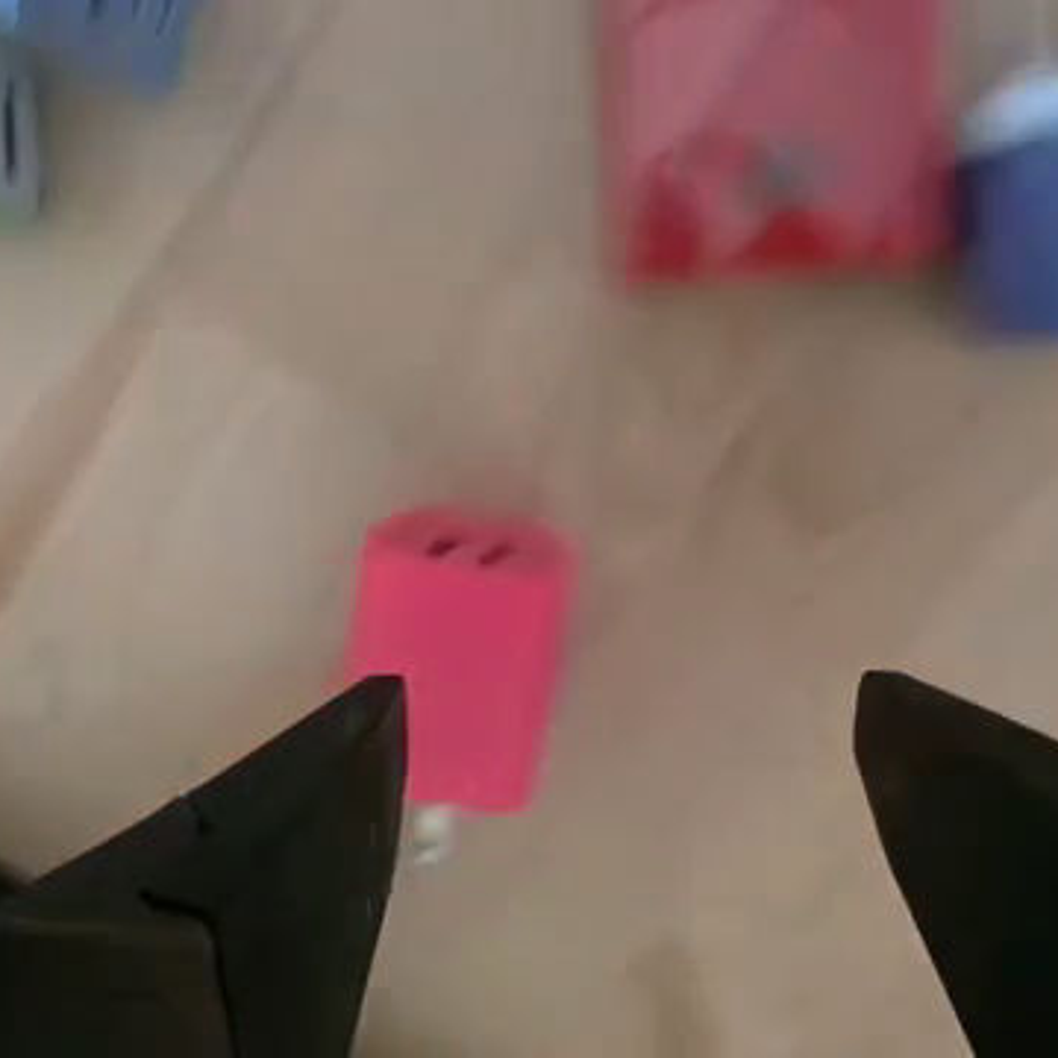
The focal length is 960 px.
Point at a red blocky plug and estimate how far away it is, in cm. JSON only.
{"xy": [462, 598], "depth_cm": 14.7}
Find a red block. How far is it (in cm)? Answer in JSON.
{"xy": [777, 116], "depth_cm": 13.2}
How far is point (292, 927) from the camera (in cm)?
7.1
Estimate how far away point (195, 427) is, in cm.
17.0
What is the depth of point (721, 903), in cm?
19.2
